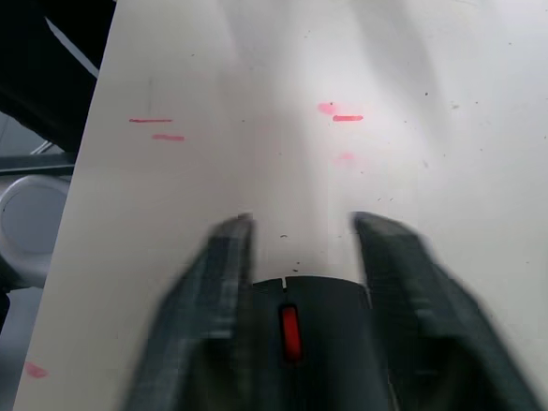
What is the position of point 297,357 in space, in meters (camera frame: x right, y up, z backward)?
(0.006, -0.040, -0.097)

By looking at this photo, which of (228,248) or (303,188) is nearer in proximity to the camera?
(228,248)

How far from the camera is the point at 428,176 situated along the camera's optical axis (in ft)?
0.530

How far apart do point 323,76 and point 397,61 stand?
40mm

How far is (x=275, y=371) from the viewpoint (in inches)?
3.75

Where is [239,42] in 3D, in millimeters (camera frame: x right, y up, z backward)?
(-19, 89, -198)

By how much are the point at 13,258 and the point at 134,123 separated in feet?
0.640

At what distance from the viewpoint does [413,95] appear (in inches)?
7.09

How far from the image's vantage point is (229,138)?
0.174 m

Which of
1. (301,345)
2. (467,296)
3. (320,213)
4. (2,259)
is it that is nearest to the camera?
(467,296)

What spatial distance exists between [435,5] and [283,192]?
14.5 centimetres

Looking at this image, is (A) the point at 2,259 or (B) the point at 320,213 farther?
(A) the point at 2,259

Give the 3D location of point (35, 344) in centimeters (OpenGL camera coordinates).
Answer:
(-9.4, -5.5, -14.2)

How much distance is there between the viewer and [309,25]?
201 mm

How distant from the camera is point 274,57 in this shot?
0.193 m

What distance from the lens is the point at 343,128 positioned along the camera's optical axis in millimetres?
173

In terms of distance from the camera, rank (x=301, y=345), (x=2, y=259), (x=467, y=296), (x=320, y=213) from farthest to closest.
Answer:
(x=2, y=259), (x=320, y=213), (x=301, y=345), (x=467, y=296)

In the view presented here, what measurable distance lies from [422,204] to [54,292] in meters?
0.159

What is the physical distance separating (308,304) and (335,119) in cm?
10.2

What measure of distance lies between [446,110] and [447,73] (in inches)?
0.95

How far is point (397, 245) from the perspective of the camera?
0.244 feet

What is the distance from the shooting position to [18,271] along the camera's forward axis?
291 mm

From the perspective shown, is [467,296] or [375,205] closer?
[467,296]
